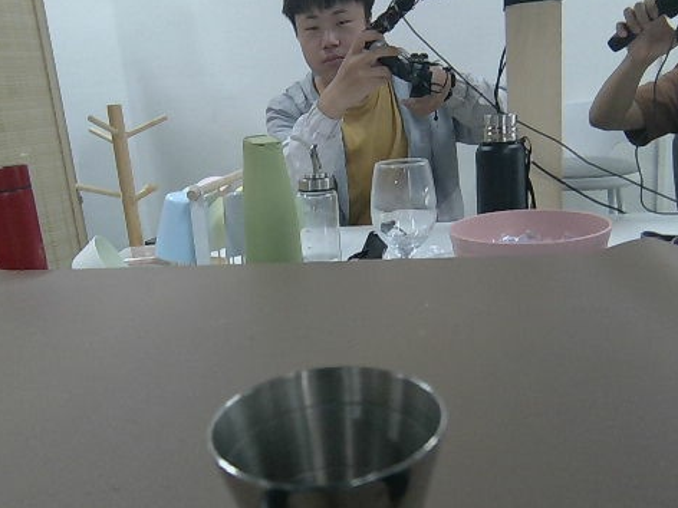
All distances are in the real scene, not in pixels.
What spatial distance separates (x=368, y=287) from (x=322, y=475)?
472 millimetres

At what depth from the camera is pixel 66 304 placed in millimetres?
650

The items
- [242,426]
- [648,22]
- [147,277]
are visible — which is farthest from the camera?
[648,22]

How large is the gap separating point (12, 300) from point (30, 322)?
0.313 feet

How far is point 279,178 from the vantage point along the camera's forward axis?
784 mm

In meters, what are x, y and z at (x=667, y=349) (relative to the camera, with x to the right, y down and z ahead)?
(0.211, 0.062, 0.429)

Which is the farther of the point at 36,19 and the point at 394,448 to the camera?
the point at 36,19

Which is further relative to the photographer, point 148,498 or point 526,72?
point 526,72

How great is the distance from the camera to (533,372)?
16.29 inches

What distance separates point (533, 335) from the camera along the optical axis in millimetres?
474

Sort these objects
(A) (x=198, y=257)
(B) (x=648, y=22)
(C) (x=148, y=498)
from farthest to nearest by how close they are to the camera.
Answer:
(B) (x=648, y=22) → (A) (x=198, y=257) → (C) (x=148, y=498)

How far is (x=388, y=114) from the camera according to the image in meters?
1.406

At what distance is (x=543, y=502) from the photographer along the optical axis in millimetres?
286

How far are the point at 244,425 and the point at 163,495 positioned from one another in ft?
0.664

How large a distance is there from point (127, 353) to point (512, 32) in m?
0.967

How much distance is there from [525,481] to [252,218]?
0.543 meters

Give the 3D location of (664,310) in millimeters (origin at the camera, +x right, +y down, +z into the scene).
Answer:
(242, 42, 497)

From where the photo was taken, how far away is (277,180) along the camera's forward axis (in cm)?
78.2

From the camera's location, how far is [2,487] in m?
0.336

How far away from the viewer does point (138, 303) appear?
0.636 m

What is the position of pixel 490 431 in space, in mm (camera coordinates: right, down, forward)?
(80, 94, 350)

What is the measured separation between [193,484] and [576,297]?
1.155 feet
